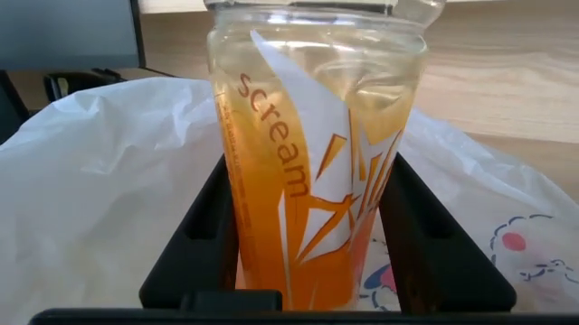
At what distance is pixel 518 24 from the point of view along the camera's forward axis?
1.045 feet

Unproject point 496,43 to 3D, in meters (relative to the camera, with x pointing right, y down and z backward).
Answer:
(0.234, -0.133, -0.333)

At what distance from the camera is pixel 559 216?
156mm

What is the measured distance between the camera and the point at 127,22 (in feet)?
1.125

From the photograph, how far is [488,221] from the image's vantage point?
0.180 m

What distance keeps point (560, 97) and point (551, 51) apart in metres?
0.055

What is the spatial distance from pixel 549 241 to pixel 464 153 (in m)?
0.063

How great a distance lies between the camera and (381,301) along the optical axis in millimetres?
179

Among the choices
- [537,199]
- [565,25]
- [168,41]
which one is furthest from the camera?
[168,41]

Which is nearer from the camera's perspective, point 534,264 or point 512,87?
point 534,264

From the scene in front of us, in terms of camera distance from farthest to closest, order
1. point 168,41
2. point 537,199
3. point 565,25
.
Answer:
1. point 168,41
2. point 565,25
3. point 537,199

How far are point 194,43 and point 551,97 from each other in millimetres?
478

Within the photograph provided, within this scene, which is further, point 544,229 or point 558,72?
point 558,72

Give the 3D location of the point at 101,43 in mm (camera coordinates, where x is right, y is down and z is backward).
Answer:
(-223, -141, -352)

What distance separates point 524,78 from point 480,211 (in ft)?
0.835

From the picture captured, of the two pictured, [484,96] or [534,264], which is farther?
[484,96]

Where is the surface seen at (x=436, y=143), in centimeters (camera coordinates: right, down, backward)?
(9.3, -1.2, -18.6)

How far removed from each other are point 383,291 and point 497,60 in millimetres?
311

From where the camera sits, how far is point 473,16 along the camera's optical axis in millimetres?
328

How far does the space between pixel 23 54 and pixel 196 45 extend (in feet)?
0.704

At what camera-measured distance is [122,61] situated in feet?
1.175

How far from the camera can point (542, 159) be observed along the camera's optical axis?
1.053ft

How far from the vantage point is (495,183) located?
0.173 meters
